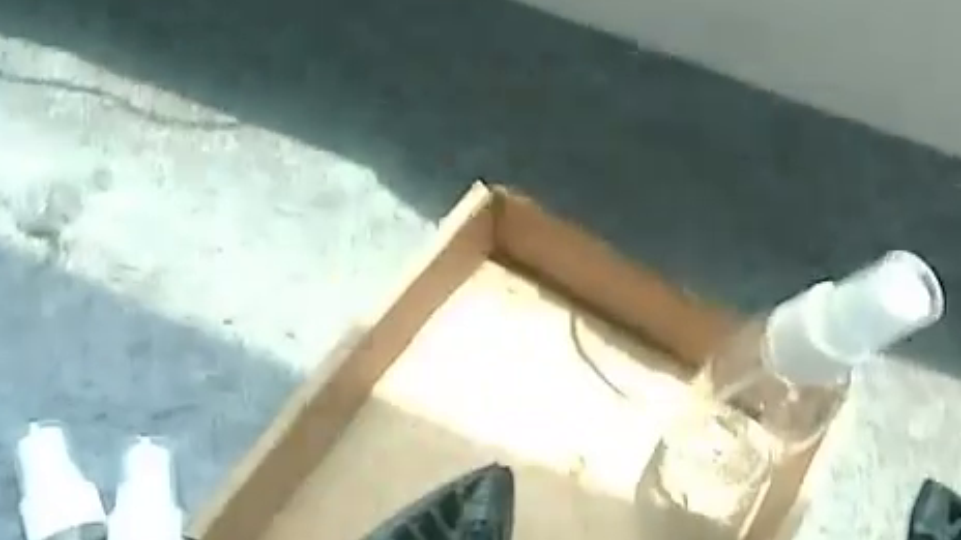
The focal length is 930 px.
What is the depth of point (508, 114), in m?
0.391
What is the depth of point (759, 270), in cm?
37.0
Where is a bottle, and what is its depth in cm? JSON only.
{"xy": [767, 394], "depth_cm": 25.3}
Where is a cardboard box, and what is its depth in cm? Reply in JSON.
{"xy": [533, 352], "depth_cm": 34.5}
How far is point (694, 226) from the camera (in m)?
0.376
